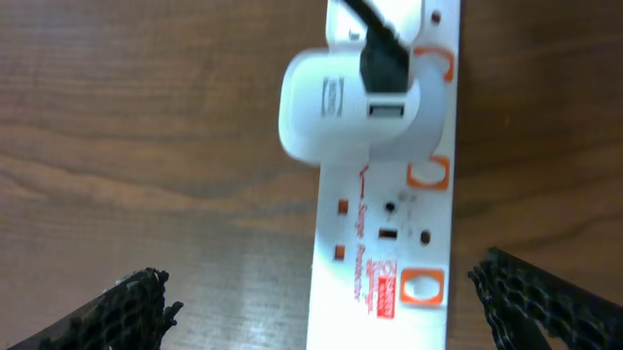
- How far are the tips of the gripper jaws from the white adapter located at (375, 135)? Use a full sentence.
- Measured from the fingertips, the white adapter located at (375, 135) is 0.063 metres away.
